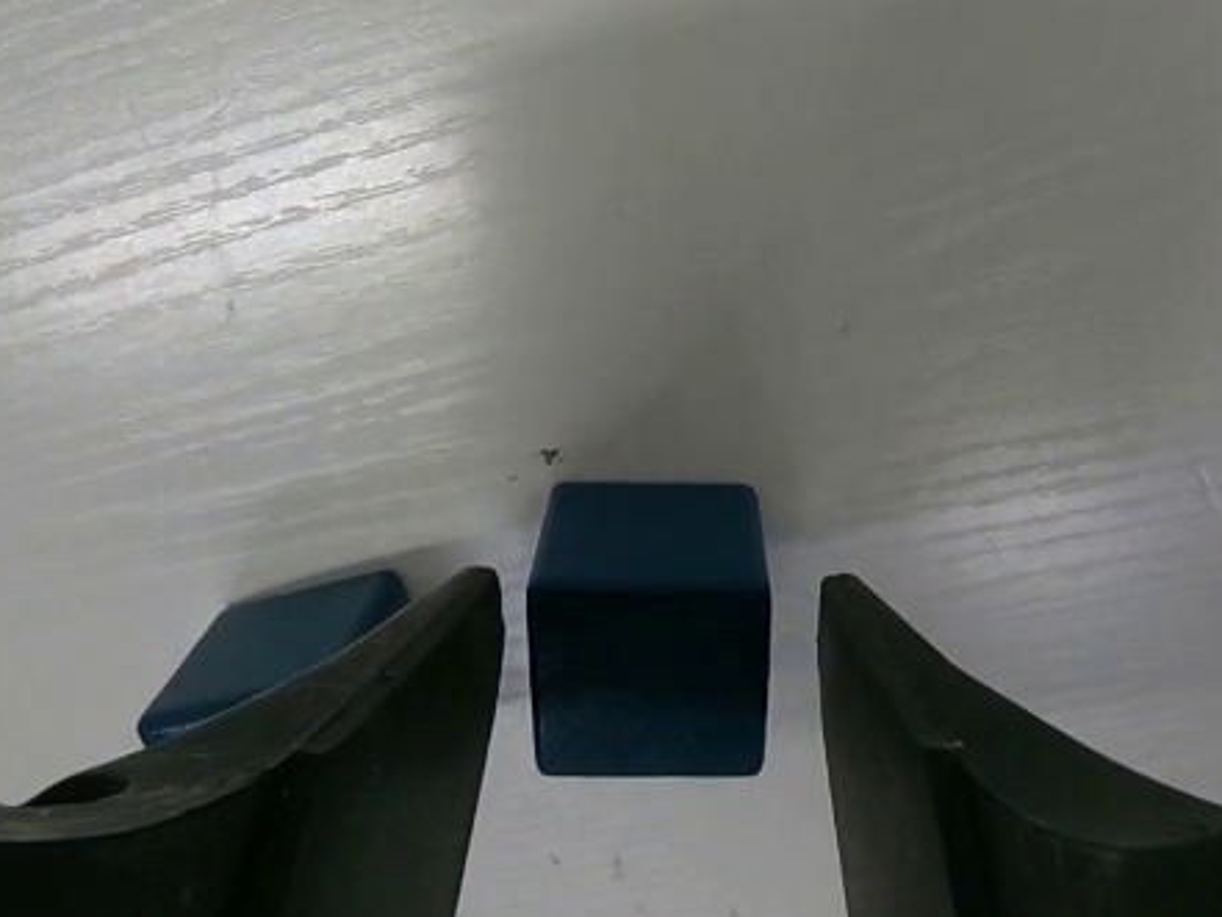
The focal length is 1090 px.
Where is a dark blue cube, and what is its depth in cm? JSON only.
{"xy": [652, 591], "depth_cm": 13.2}
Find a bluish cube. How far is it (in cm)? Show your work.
Location: (275, 638)
Edges: (161, 691), (399, 578)
Apparent span = sqrt((399 - 161)**2 + (691 - 578)**2) = 263 px
Physical span ~ 3.5 cm
Depth = focal length * physical span / apparent span = 1090 * 3.5 / 263 = 14.5 cm
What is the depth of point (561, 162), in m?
0.139
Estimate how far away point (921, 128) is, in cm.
13.8
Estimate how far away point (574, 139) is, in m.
0.138
